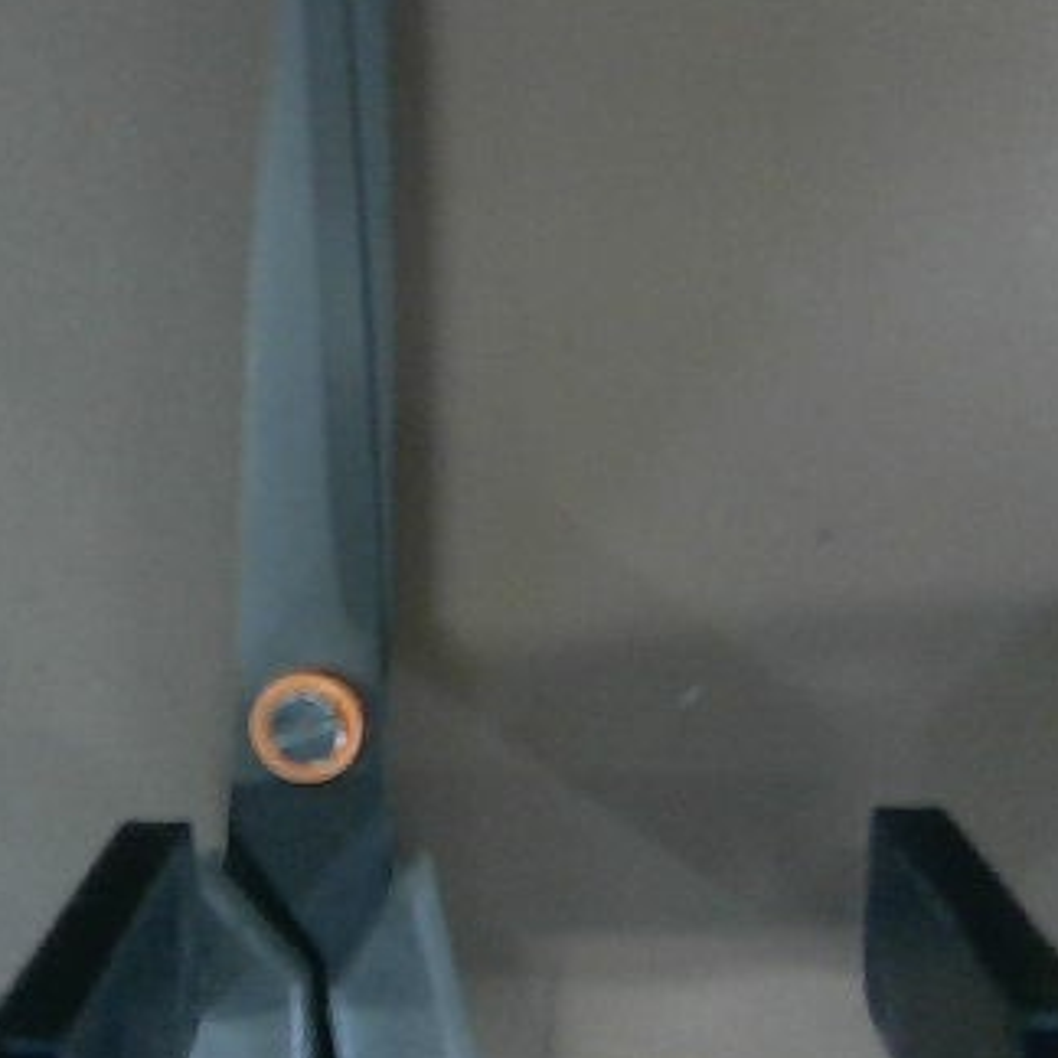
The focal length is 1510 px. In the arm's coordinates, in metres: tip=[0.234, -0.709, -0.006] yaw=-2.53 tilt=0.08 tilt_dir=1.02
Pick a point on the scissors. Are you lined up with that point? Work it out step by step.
Scissors: at (321, 416)
Going straight down, the gripper lands at: (524, 997)
Offset right in the image: about -0.020 m
Offset up in the image: about 0.063 m
Image right, in the arm's axes = (cos(yaw), sin(yaw)) = (cos(-2.53), sin(-2.53)) = (-0.819, -0.574)
Image up, in the arm's axes = (-sin(yaw), cos(yaw)) = (0.574, -0.819)
Move = offset right * image right + offset up * image up = -0.020 * (-0.819, -0.574) + 0.063 * (0.574, -0.819) = (0.053, -0.040) m
Goal = tip + move = (0.234, -0.709) + (0.053, -0.040) = (0.287, -0.749) m
Distance to move = sqrt(0.053^2 + (-0.040)^2) = 0.066 m
Lined up (within 0.02 m)? 0.066 >= 0.02, so no
